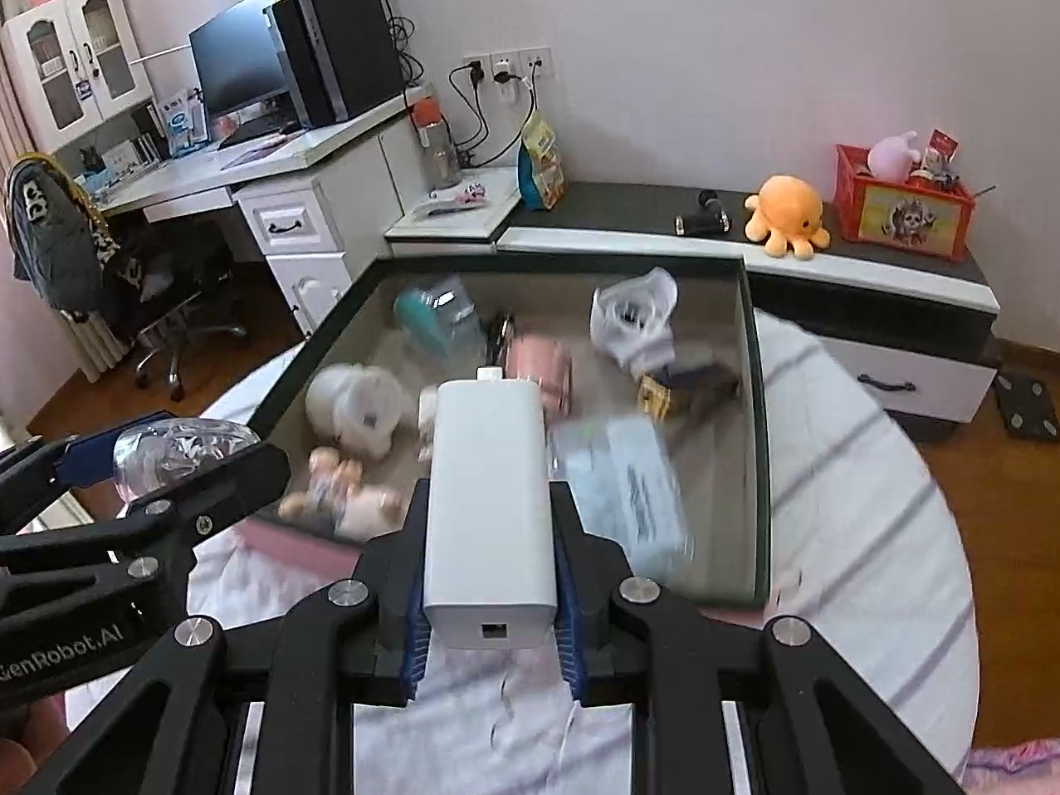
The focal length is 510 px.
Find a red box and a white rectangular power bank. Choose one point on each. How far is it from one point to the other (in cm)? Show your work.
Red box: pixel (906, 218), depth ≈ 79.3 cm
White rectangular power bank: pixel (490, 585), depth ≈ 8.2 cm
Difference in the image plane ≈ 96.9 cm
Depth difference = 79.3 - 8.2 = 71.1 cm
Total distance = √(difference in the image plane² + depth difference²) = √(96.9² + 71.1²) = 120.2 cm
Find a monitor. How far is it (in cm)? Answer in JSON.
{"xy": [237, 60], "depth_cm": 127.0}
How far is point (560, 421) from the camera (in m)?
0.262
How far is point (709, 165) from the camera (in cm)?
113.8
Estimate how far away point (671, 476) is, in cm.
22.2
